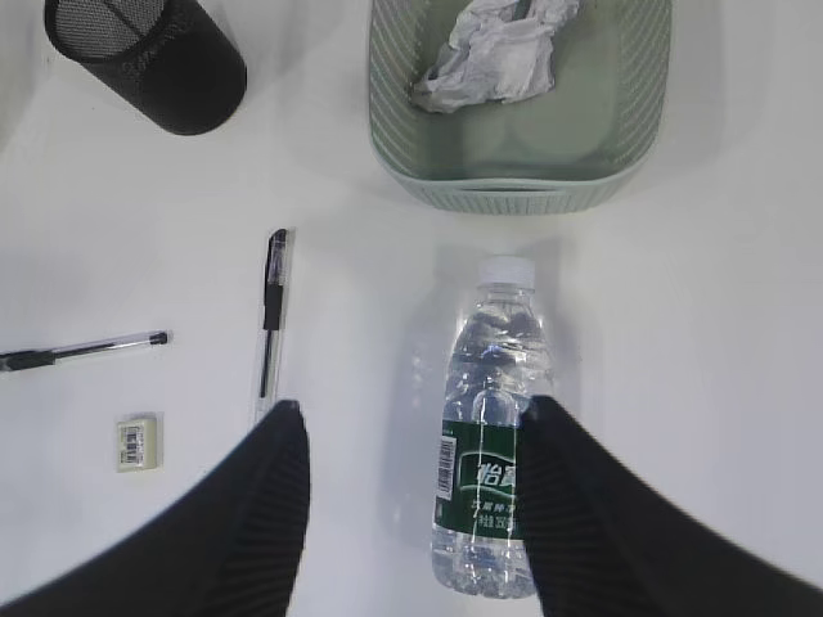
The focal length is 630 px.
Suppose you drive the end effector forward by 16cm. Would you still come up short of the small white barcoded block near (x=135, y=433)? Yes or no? yes
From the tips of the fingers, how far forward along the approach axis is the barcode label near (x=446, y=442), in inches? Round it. ~7in
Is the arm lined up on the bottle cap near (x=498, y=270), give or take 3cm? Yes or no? no
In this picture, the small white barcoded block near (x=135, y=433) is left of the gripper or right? left
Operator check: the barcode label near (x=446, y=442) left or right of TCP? right
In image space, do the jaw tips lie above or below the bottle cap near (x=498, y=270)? below
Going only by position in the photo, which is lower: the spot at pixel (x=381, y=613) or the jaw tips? the spot at pixel (x=381, y=613)
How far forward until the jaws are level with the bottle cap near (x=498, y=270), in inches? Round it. ~9in
